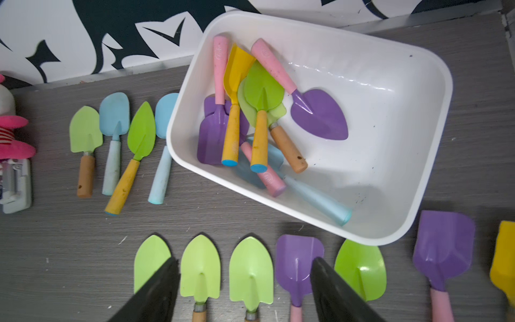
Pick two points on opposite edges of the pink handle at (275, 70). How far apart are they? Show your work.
True span ≈ 9.8 cm
Opposite edges: (254, 43), (292, 92)
Span in pixels = √((292 - 254)² + (92 - 43)²) = 62 px
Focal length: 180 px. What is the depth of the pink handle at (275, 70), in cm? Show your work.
Depth = focal length × true span / span in pixels = 180 × 9.8 / 62 = 28.5 cm
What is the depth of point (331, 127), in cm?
28.5
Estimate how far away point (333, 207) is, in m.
0.24
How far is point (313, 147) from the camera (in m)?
0.30
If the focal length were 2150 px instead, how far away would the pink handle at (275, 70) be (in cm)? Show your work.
Depth = focal length × true span / span in pixels = 2150 × 9.8 / 62 = 339.8 cm
